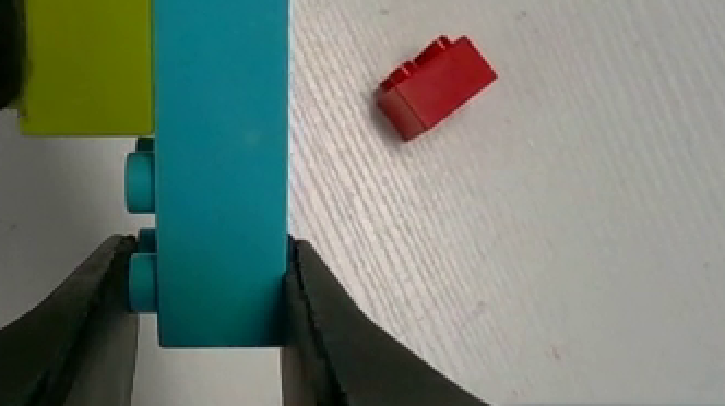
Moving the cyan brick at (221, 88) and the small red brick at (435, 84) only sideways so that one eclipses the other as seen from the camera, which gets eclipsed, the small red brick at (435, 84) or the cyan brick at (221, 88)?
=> the small red brick
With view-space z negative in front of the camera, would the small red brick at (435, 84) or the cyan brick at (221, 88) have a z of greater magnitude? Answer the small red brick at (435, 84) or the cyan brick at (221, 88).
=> the small red brick
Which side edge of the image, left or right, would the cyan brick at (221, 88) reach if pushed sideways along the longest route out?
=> right
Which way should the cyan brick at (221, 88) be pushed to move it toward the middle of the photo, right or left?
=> right
